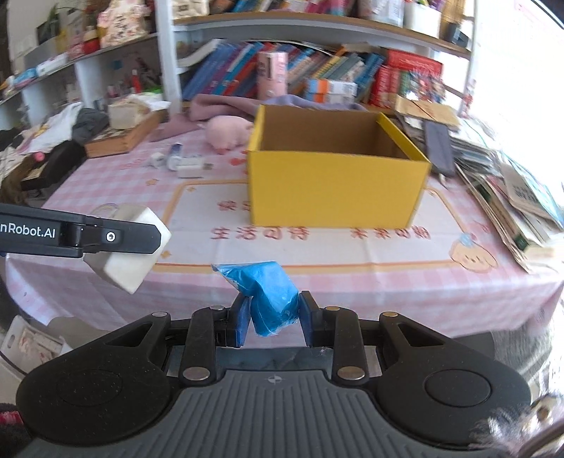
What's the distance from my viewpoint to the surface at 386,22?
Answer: ~496 mm
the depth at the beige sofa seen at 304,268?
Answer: I don't see a beige sofa.
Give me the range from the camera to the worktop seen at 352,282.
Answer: ~310 mm
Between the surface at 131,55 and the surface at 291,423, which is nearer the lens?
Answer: the surface at 291,423
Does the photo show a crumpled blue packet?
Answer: yes
